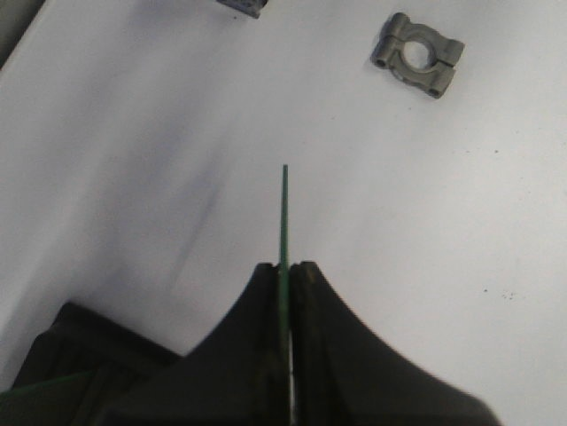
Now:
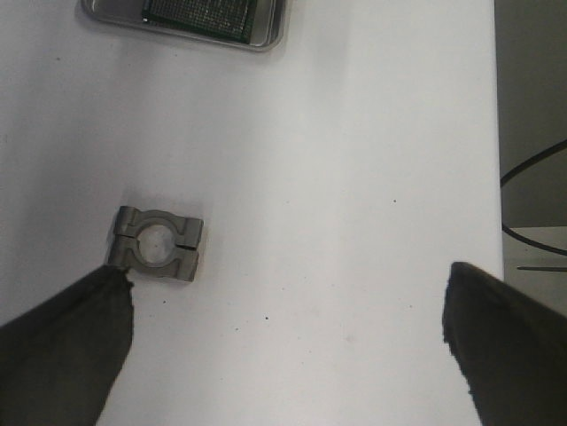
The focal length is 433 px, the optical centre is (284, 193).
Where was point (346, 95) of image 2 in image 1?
out of view
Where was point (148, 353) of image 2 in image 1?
[388, 145]
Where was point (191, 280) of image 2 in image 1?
[439, 96]
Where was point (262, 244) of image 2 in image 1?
[507, 87]
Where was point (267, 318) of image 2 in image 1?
[496, 151]
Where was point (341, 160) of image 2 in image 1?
out of view
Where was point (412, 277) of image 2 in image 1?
out of view
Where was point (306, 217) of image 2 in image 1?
[554, 77]
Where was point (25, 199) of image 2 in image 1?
out of view
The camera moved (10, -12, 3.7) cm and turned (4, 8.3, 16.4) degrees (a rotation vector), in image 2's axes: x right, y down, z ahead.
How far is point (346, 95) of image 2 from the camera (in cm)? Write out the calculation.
Match in image 1: out of view, so can't triangulate
Depth by eye ≈ 32.9 cm
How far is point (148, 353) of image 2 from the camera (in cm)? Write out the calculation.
Match in image 1: (388, 145)
Lens distortion: small
Corrected for the turn = (388, 145) rotated by (-4, -8.3, -16.4) degrees = (311, 158)
Shift in y = 158 - 353 = -195 px
Pixels from centre = 158 - 193 = -35 px
Depth = (focal length * move down - pixels from centre * move ahead) / shift = (433 * (-12) - (-35) * 3.7) / (-195) = (-5196 - (-129.5)) / (-195) = -5066.5 / (-195) = 26.0 cm
